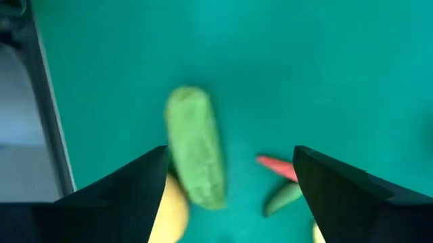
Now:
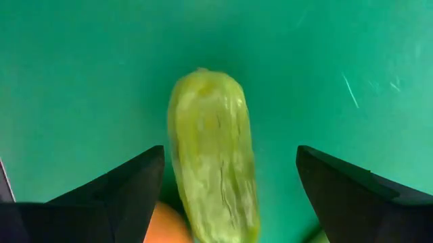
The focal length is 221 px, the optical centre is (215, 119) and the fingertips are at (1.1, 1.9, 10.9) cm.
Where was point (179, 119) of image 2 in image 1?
[171, 113]
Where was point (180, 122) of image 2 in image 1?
[171, 115]
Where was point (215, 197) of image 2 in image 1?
[192, 157]
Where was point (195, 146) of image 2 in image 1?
[179, 128]
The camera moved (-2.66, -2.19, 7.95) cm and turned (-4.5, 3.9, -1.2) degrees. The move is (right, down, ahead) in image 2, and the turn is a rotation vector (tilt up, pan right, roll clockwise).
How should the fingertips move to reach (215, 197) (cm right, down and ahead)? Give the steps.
In image 1: (192, 157)
Lens distortion: small
Without the rotation = (192, 157) rotated by (4.5, -3.9, 1.2) degrees = (176, 139)
Disparity in y = 139 - 197 = -58 px
Pixels from centre = 139 - 119 = 20 px
Depth = (focal length * move down - pixels from centre * move ahead) / disparity = (221 * (-2.19) - 20 * 7.95) / (-58) = (-483.99 - 159) / (-58) = -642.99 / (-58) = 11.1 cm
Right of the camera = (x - centre x) * depth / focal length = (215 - 215) * 11.1 / 221 = 0.0 cm
Down from the camera = (y - centre y) * depth / focal length = (197 - 119) * 11.1 / 221 = 3.9 cm
Offset = (right, down, depth) - fingertips = (0.0, 3.9, 11.1) - (1.1, 1.9, 10.9) = (-1.1, 2.0, 0.2) cm
Would closing now pinch that exact spot? no
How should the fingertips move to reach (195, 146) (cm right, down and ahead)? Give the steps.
In image 1: (179, 128)
Lens distortion: small
Without the rotation = (179, 128) rotated by (4.5, -3.9, 1.2) degrees = (163, 110)
Disparity in y = 110 - 146 = -36 px
Pixels from centre = 110 - 119 = -9 px
Depth = (focal length * move down - pixels from centre * move ahead) / disparity = (221 * (-2.19) - (-9) * 7.95) / (-36) = (-483.99 - (-71.55)) / (-36) = -412.44 / (-36) = 11.5 cm
Right of the camera = (x - centre x) * depth / focal length = (195 - 215) * 11.5 / 221 = -1.0 cm
Down from the camera = (y - centre y) * depth / focal length = (146 - 119) * 11.5 / 221 = 1.4 cm
Offset = (right, down, depth) - fingertips = (-1.0, 1.4, 11.5) - (1.1, 1.9, 10.9) = (-2.1, -0.5, 0.6) cm
Would closing now pinch that exact spot? maybe
